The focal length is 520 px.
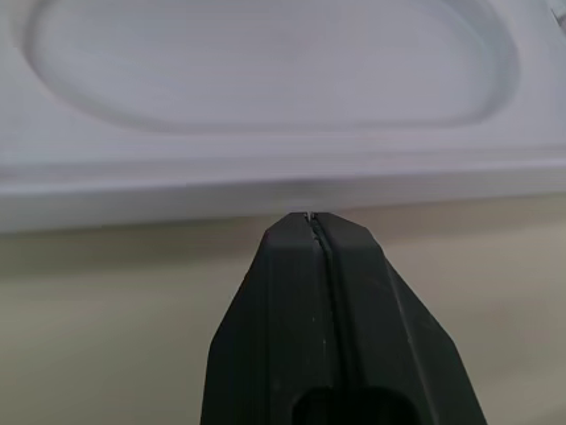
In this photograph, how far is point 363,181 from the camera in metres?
0.11

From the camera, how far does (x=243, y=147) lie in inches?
4.17

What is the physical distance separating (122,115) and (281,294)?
59 millimetres

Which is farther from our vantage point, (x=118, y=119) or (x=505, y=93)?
(x=505, y=93)

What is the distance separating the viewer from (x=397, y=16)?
0.15 meters

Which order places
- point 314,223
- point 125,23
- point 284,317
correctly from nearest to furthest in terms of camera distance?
1. point 284,317
2. point 314,223
3. point 125,23

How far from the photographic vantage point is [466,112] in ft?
0.45

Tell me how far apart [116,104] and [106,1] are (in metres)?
0.03

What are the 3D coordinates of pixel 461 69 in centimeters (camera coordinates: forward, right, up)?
(14.6, 5.0, 4.0)

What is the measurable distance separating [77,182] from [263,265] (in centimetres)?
4.0

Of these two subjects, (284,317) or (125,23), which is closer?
(284,317)

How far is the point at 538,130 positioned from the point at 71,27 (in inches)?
4.72

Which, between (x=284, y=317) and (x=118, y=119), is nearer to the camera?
(x=284, y=317)

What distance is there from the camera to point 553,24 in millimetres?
161

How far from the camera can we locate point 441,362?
6.3 centimetres

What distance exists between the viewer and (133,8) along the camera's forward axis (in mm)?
118

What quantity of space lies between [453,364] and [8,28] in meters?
0.10

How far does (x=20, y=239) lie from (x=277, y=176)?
0.163 ft

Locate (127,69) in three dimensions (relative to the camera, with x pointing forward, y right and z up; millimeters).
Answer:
(111, -34, 31)

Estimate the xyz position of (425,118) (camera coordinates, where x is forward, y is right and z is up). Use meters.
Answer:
(0.133, 0.036, 0.024)

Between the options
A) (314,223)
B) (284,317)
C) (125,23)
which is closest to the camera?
(284,317)

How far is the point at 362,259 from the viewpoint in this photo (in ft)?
0.24

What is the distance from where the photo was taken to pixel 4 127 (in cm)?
9.4
